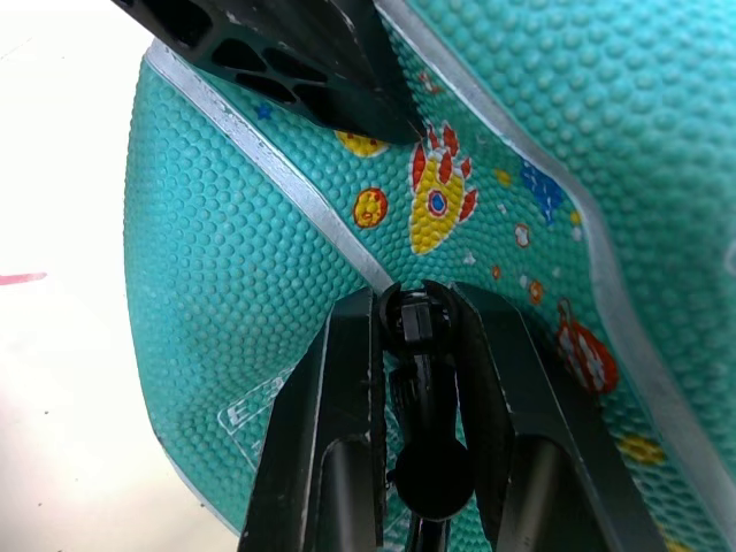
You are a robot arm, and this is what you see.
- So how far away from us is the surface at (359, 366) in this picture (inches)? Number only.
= 2.8
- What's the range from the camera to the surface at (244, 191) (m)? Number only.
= 0.090
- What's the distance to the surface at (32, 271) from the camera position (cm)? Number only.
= 13.3
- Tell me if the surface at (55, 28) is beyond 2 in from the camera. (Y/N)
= Y.
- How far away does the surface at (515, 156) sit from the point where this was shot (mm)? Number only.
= 72
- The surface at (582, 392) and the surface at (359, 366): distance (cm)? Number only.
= 3.3
